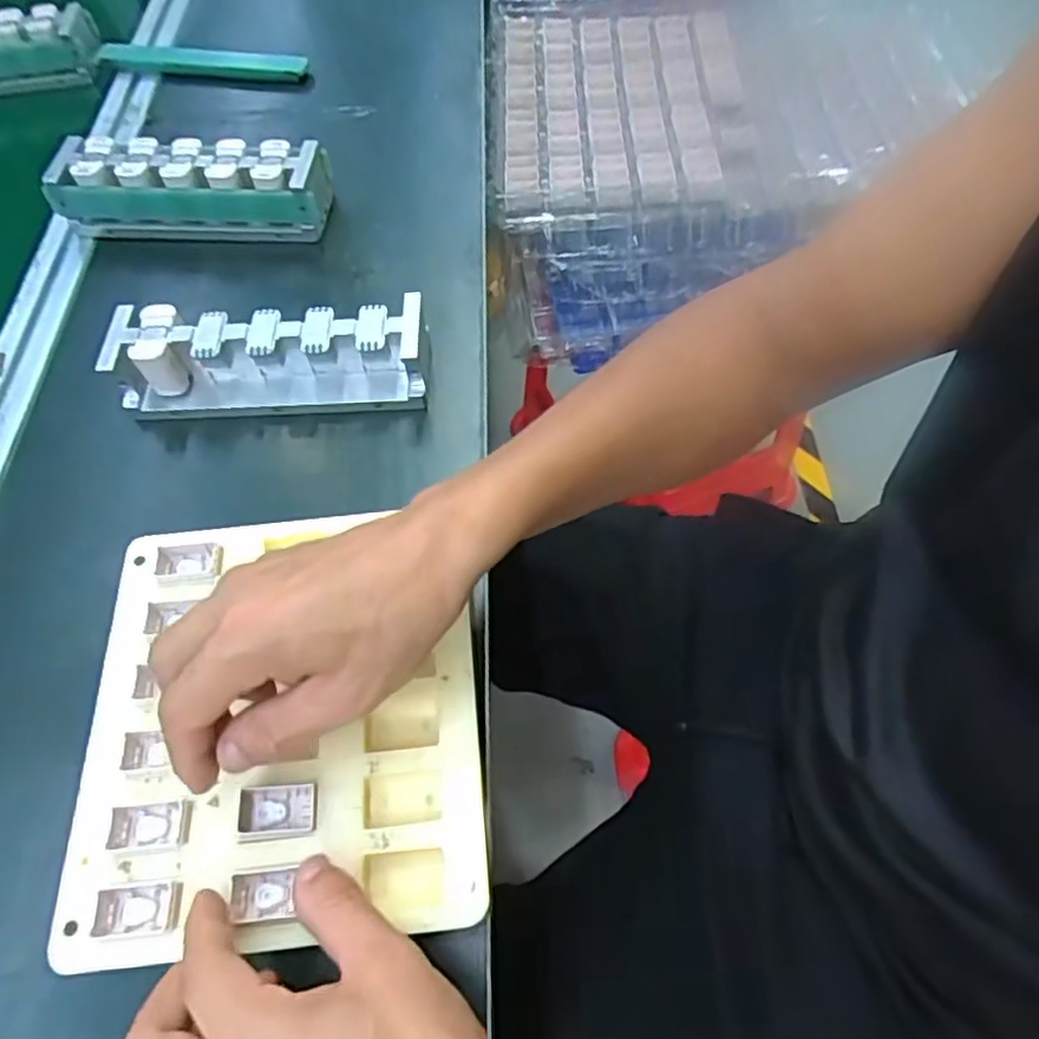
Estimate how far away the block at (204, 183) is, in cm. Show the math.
Edge pixels: (41, 185), (334, 190)
Real size ≈ 21.7 cm
Size in the image = sqrt((334 - 41)^2 + (190 - 185)^2) = 293 px
Focal length ≈ 700 px
Depth = focal length * real size / size in the image = 700 * 21.7 / 293 = 51.8 cm
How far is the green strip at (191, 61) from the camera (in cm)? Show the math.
Edge pixels: (97, 56), (310, 71)
Real size ≈ 19.4 cm
Size in the image = sqrt((310 - 97)^2 + (71 - 56)^2) = 214 px
Depth = focal length * real size / size in the image = 700 * 19.4 / 214 = 63.5 cm
